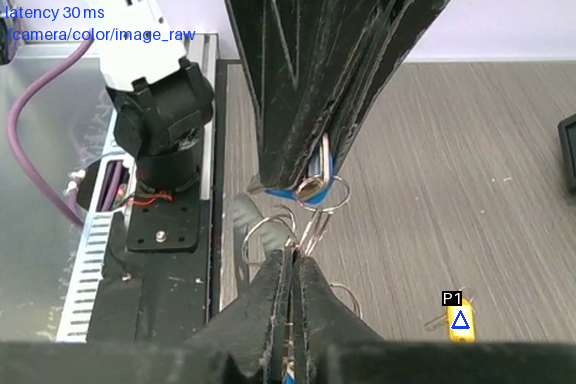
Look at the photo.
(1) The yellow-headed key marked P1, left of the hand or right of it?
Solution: right
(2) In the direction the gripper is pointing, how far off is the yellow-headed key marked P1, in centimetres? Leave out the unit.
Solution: 12.3
